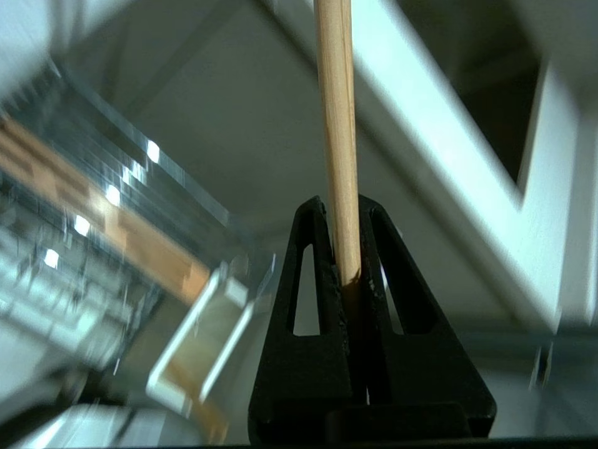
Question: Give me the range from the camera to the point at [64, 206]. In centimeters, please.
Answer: Looks like 47.6 cm.

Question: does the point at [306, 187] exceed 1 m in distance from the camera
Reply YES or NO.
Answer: NO

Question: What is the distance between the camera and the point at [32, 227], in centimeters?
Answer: I'd estimate 52.7 cm.

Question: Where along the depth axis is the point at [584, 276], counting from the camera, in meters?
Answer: I'd say 0.607 m.

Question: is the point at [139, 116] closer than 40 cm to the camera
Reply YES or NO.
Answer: NO

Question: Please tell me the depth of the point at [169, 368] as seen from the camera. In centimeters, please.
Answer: Its depth is about 51.0 cm.

